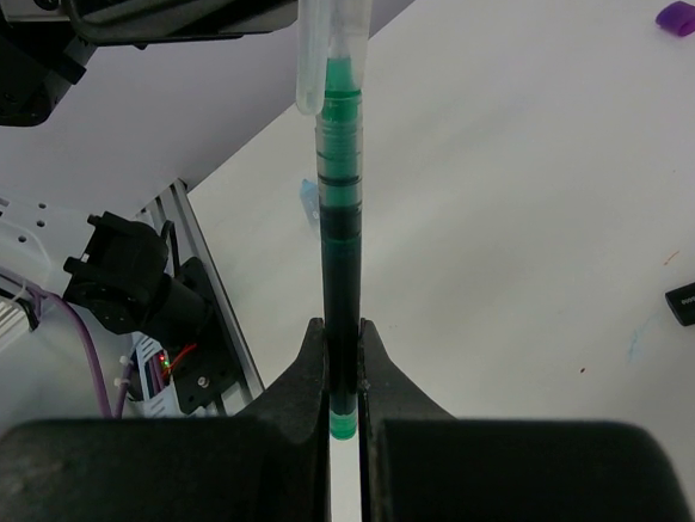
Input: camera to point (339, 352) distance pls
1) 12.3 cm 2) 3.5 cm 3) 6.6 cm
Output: 1)
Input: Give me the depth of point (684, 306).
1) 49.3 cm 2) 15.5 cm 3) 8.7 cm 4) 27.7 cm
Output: 4)
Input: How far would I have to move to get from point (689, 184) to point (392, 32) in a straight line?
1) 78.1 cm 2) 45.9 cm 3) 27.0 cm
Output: 2)
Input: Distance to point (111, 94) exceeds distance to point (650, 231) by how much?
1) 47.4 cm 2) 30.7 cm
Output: 2)
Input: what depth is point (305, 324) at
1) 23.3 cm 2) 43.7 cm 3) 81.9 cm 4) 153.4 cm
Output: 2)
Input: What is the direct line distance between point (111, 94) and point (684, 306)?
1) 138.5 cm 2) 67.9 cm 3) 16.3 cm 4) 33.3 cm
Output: 2)
